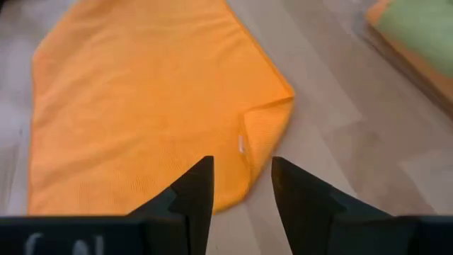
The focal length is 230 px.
### If the hand sits mid-frame, which side of it, left or right, has less room to spare because of the orange cloth seen at [441, 81]? Answer in JSON.
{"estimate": "right"}

### If the orange cloth seen at [441, 81] gets towed away from the middle of the image, which side goes last, right or left? Answer in JSON.
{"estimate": "left"}

